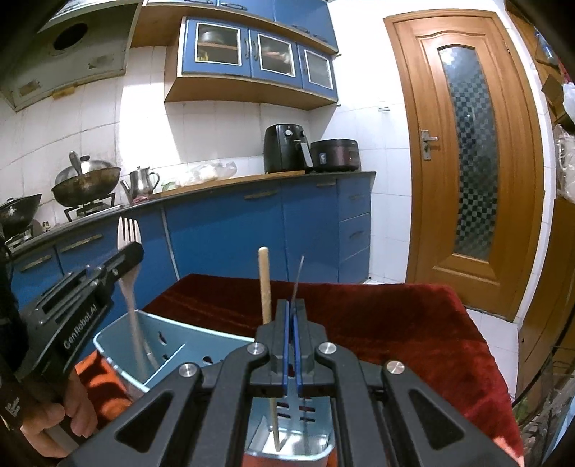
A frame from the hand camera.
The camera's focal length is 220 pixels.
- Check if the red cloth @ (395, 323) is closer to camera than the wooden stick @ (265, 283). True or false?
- false
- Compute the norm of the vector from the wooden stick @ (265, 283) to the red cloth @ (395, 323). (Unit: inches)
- approximately 9.4 inches
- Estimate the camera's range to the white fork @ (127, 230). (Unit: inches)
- approximately 6.1 inches
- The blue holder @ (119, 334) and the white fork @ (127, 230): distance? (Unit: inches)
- approximately 3.8 inches
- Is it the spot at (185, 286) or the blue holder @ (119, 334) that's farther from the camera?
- the spot at (185, 286)
